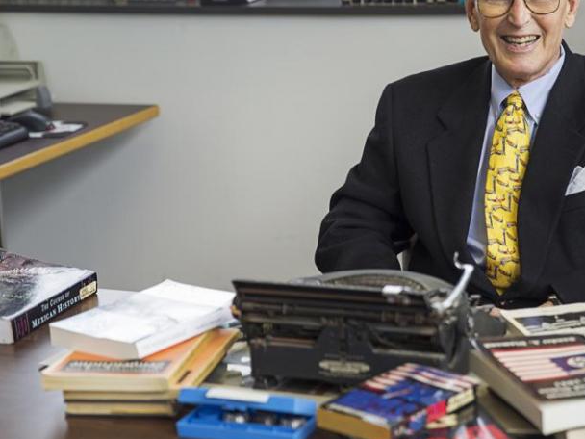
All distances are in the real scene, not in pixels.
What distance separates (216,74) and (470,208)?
1.57m

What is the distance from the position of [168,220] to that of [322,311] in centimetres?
238

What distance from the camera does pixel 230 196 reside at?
12.4 feet

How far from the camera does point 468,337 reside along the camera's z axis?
1602 mm

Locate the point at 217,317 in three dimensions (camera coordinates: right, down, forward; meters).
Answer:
(-0.11, 0.14, 1.77)

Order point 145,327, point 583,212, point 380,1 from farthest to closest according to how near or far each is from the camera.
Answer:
1. point 380,1
2. point 583,212
3. point 145,327

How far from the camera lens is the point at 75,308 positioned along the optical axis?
6.72ft

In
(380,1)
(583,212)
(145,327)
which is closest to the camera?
(145,327)

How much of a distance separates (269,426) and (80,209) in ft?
8.35

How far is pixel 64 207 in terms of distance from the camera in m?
3.98

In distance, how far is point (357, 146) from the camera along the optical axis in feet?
11.9

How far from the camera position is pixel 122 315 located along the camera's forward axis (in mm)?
1778

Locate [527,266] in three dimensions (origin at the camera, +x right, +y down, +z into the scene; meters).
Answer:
(0.43, 0.09, 2.20)

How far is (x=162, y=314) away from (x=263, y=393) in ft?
0.92

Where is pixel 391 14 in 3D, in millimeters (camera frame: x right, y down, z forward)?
(282, -586, 3465)

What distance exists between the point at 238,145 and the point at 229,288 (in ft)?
1.54

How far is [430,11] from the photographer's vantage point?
3.41 meters

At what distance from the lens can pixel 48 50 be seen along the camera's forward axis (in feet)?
12.6

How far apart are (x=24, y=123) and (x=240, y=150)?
27.2 inches

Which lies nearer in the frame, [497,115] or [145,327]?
[145,327]

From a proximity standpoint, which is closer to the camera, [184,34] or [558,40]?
[558,40]

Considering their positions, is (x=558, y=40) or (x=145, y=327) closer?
(x=145, y=327)

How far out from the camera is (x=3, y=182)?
3.99 meters
